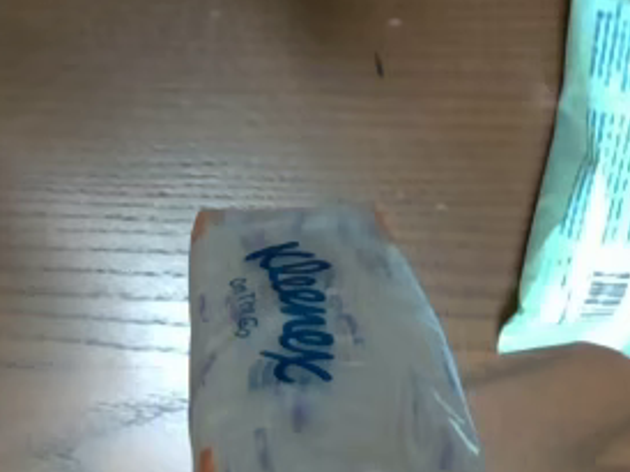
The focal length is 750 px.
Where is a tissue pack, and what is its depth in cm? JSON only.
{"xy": [334, 385], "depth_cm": 7.0}
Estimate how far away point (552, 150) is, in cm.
22.6
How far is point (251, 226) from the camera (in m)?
0.09
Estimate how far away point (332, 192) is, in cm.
23.1
